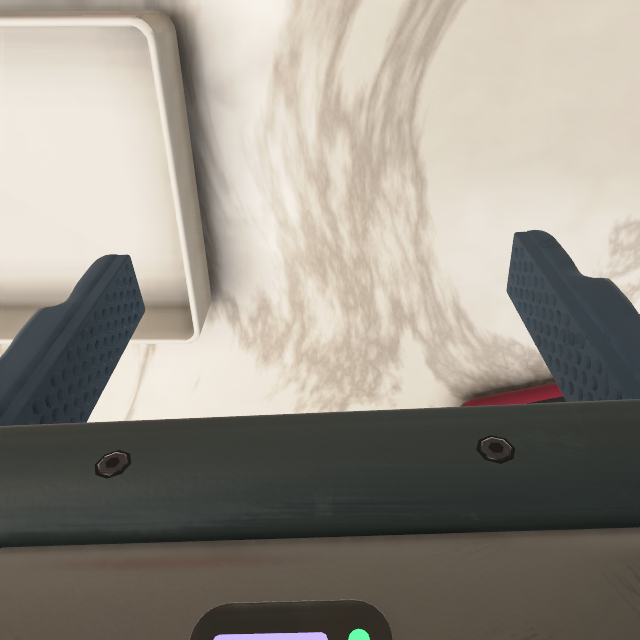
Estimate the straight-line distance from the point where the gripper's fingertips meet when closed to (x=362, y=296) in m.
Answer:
0.212

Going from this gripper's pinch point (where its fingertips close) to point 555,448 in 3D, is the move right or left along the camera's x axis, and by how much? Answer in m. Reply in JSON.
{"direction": "right", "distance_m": 0.030}

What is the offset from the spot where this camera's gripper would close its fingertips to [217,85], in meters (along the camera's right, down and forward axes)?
(-0.057, -0.115, 0.137)

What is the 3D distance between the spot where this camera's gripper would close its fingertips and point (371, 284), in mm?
208

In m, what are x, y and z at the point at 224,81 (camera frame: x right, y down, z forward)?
(-0.052, -0.131, 0.299)

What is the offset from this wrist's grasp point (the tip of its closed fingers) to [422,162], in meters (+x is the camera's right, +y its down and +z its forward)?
(0.060, -0.079, 0.159)

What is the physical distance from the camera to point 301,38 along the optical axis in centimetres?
28.7

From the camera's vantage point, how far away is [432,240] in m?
0.350

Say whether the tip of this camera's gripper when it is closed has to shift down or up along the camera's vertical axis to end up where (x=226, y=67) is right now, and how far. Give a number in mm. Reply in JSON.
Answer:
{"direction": "up", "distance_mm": 123}

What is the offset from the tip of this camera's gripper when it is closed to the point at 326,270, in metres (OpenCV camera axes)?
(0.004, -0.019, 0.199)

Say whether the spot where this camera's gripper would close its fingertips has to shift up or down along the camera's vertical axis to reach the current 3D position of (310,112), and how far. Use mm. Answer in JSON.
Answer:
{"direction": "up", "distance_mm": 103}

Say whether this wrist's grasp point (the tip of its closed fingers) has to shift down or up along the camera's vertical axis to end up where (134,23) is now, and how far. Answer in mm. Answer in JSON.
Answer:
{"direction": "up", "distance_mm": 119}

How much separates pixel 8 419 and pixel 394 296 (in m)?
0.294

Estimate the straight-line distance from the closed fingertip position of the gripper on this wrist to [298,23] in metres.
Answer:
0.185

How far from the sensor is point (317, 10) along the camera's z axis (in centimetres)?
28.0

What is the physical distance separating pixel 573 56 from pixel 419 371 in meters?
0.223

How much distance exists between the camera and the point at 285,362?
405 mm

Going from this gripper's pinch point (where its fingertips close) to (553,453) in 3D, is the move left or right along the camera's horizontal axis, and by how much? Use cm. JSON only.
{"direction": "right", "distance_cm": 2.9}

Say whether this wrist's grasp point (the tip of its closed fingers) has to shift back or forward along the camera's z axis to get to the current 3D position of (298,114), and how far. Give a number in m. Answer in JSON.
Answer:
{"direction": "forward", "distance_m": 0.145}

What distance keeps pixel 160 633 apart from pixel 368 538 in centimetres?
2.3
